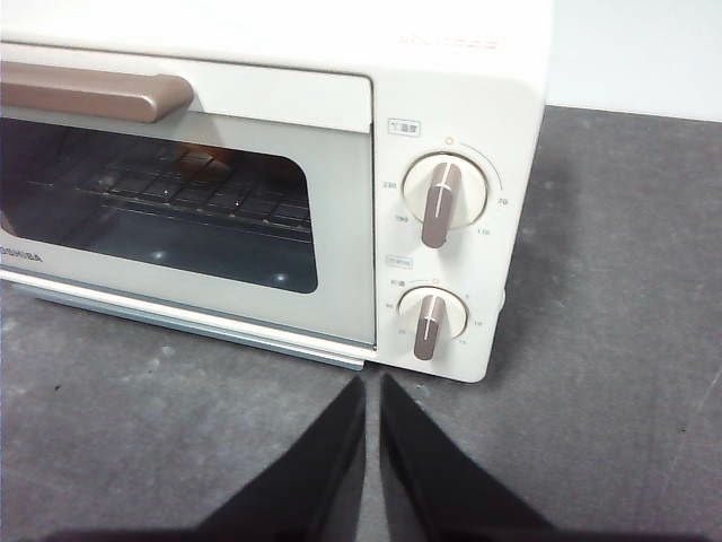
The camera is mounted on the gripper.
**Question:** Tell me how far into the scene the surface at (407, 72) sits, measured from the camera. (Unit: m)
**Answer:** Maybe 0.189 metres.

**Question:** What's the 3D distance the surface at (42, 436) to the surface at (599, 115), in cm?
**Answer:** I get 63.9 centimetres.

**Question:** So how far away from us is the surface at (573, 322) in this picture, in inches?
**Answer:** Roughly 14.4 inches.

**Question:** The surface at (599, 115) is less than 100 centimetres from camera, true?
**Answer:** Yep

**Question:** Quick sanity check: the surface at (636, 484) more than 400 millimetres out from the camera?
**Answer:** Nope

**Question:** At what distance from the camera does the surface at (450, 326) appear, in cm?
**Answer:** Estimated at 26.6 centimetres.

